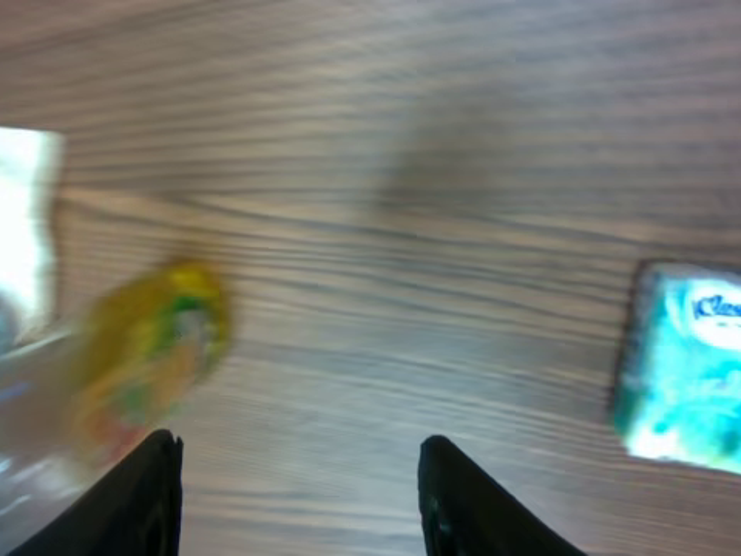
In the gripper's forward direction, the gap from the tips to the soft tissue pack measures 0.079 meters.
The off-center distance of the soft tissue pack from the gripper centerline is 0.145 meters right.
